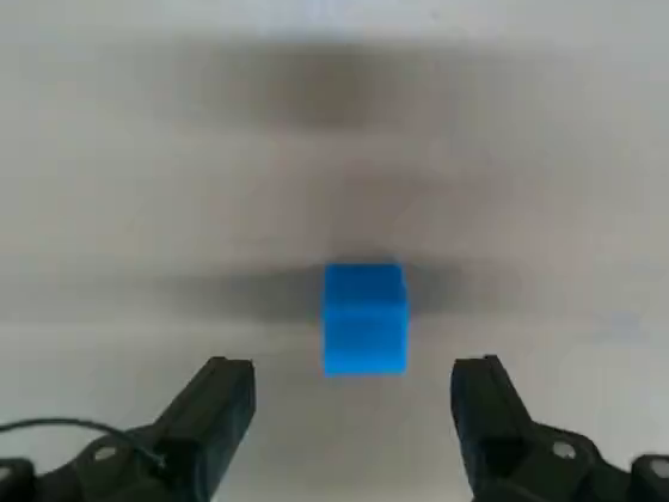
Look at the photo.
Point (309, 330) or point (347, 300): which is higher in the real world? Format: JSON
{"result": "point (347, 300)"}
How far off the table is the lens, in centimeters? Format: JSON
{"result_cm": 19.5}
